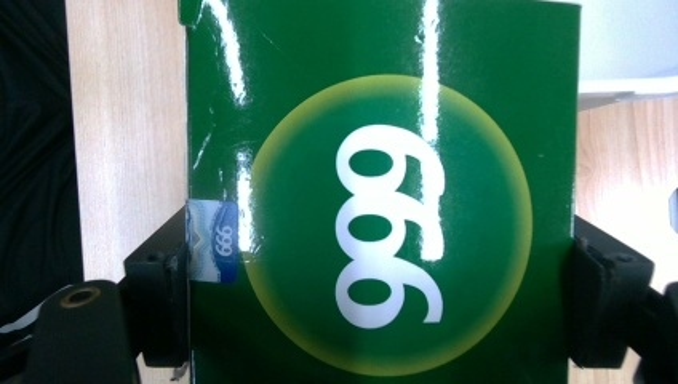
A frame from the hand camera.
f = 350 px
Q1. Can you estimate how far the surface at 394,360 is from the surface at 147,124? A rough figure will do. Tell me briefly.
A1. Estimated: 10 inches.

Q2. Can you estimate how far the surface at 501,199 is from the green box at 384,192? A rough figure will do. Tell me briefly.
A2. Estimated: 1 inch.

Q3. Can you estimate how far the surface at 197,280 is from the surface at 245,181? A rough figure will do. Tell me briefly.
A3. Estimated: 1 inch.

